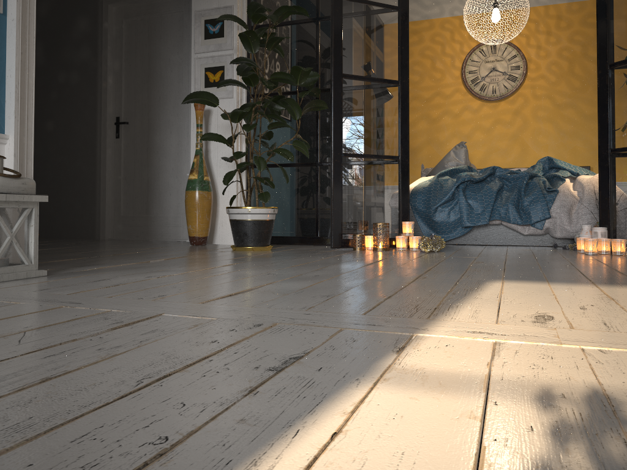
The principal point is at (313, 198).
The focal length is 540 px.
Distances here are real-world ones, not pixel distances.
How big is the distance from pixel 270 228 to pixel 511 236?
191 centimetres

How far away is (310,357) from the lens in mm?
957

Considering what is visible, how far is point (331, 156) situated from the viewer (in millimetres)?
3729

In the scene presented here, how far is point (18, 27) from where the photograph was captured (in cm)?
240

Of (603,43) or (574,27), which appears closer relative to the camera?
(603,43)

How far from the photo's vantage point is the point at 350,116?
380 centimetres

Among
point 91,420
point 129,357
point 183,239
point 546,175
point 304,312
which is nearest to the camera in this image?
point 91,420

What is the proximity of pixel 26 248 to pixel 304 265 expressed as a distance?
3.91 feet

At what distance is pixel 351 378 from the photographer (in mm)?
835

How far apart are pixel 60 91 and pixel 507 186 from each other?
425cm

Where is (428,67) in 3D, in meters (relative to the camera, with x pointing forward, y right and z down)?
(6.62, 1.41, -1.59)

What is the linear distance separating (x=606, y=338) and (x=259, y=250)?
269 cm

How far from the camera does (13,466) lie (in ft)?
1.78

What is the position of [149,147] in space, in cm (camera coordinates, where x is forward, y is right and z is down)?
(507, -153, -47)

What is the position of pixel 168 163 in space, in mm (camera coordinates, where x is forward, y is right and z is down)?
(4997, -1341, -322)

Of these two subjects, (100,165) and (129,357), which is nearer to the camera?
(129,357)

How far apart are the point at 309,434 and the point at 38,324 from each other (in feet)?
2.86

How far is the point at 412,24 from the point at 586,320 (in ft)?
19.6

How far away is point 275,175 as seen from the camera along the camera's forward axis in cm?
438

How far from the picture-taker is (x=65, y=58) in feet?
17.3

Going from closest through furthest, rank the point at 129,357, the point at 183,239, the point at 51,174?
the point at 129,357
the point at 183,239
the point at 51,174

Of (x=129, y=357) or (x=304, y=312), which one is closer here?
(x=129, y=357)

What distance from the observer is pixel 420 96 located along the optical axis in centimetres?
664
